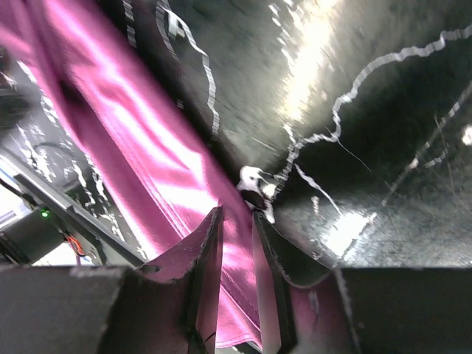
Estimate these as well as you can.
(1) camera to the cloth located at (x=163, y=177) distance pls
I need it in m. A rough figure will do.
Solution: 0.17 m.
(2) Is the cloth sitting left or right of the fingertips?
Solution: Left.
